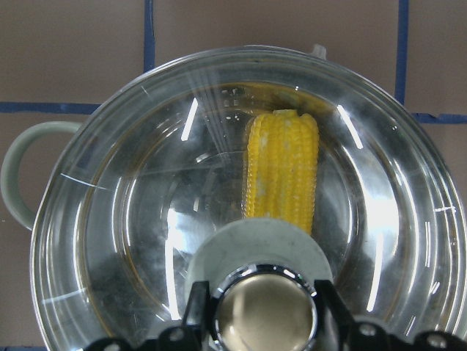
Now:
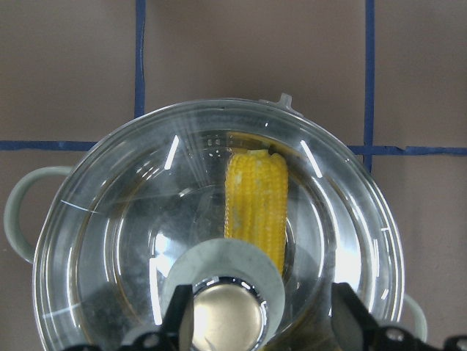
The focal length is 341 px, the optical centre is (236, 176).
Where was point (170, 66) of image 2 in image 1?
[183, 20]
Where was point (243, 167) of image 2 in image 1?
[270, 128]
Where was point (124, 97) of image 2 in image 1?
[132, 54]
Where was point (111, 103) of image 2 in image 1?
[118, 61]
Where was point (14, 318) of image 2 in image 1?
[16, 293]
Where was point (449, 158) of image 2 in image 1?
out of view
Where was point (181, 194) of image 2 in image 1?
[197, 161]
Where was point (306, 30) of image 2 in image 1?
out of view
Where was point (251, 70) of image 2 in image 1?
[272, 26]
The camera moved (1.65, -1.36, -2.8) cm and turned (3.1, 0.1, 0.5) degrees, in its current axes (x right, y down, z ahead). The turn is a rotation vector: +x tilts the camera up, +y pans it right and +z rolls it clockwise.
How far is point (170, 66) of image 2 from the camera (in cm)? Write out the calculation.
In image 1: (183, 20)
Lens distortion: small
Corrected for the turn = (183, 20) rotated by (-3.1, -0.1, -0.5) degrees = (182, 42)
Parallax in y = 42 - 66 = -24 px
Pixels from centre = 42 - 176 = -134 px
Depth = (focal length * move down - pixels from centre * move ahead) / parallax = (341 * (-1.36) - (-134) * (-2.8)) / (-24) = (-463.76 - 375.2) / (-24) = -838.96 / (-24) = 35.0 cm
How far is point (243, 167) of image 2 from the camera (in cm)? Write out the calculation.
In image 1: (270, 128)
Lens distortion: small
Corrected for the turn = (270, 128) rotated by (-3.1, -0.1, -0.5) degrees = (269, 146)
Parallax in x = 269 - 243 = 26 px
Pixels from centre = 269 - 236 = 33 px
Depth = (focal length * move right - pixels from centre * move ahead) / parallax = (341 * 1.65 - 33 * (-2.8)) / 26 = (562.65 - (-92.4)) / 26 = 655.05 / 26 = 25.2 cm
